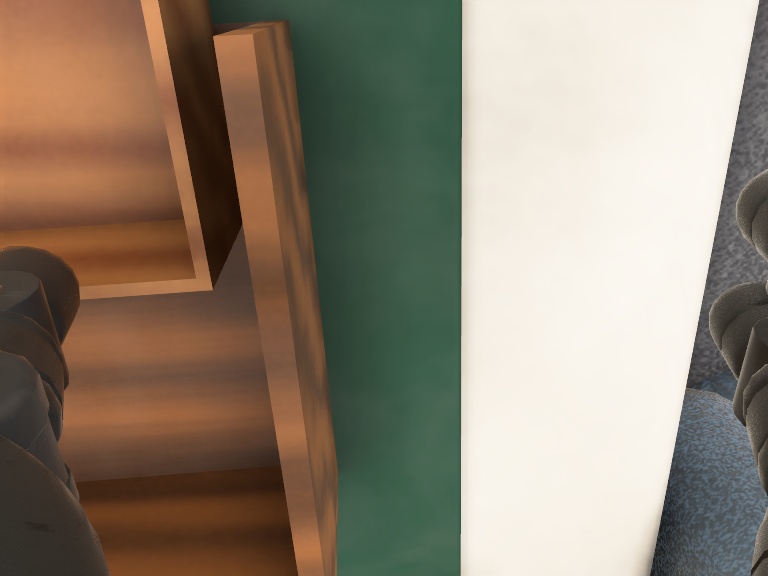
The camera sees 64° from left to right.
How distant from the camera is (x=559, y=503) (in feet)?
1.058

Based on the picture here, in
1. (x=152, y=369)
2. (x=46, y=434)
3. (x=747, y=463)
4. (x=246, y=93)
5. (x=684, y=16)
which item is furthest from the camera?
(x=747, y=463)

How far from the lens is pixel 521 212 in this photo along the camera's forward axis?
0.828ft

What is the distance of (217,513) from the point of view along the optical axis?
0.871 feet

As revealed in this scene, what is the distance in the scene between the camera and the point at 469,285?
0.265m

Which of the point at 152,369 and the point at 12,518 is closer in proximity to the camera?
the point at 12,518

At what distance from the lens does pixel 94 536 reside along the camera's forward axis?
0.079 metres

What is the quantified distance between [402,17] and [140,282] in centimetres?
12.4

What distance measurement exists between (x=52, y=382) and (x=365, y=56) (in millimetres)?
154

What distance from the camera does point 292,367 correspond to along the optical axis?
0.528ft

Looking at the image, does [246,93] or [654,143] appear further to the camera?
[654,143]

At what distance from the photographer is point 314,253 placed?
0.246m

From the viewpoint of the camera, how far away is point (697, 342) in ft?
1.729

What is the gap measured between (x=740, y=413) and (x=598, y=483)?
0.196 metres

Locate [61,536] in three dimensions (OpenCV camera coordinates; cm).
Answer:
(-3.7, 2.9, 7.1)

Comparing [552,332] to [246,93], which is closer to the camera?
[246,93]

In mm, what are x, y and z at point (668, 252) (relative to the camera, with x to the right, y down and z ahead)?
(122, -15, 264)

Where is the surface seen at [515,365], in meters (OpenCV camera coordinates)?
(0.061, 0.036, 0.284)

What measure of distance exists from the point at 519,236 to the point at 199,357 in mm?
145

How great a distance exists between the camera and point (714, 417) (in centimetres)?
39.7

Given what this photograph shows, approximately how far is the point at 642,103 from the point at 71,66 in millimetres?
205

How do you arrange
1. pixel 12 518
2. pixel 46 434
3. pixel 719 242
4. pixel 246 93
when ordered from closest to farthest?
pixel 12 518 → pixel 46 434 → pixel 246 93 → pixel 719 242

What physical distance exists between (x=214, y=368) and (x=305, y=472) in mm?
105
